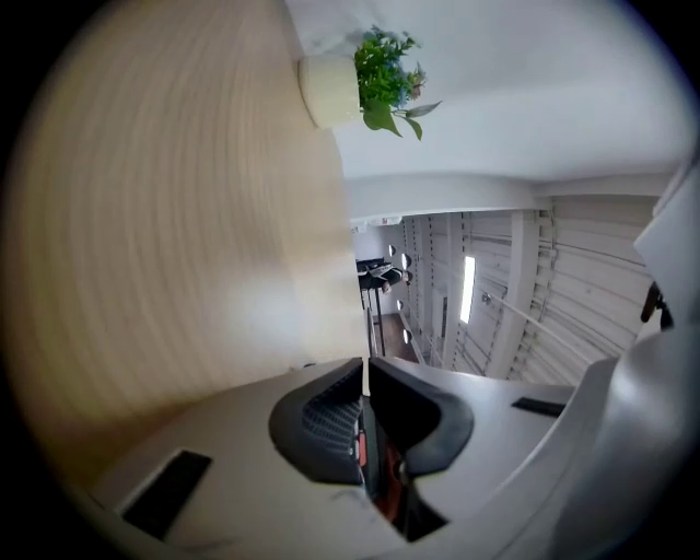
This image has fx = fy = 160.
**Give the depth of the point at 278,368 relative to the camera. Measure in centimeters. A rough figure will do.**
Roughly 8cm from the viewpoint.

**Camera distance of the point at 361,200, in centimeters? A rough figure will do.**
The depth is 114cm.

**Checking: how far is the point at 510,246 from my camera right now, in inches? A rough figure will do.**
Estimated at 77in.

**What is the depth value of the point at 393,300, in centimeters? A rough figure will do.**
Looks like 483cm.

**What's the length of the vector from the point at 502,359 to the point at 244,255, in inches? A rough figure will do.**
About 128in.

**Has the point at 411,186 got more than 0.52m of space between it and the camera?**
Yes.

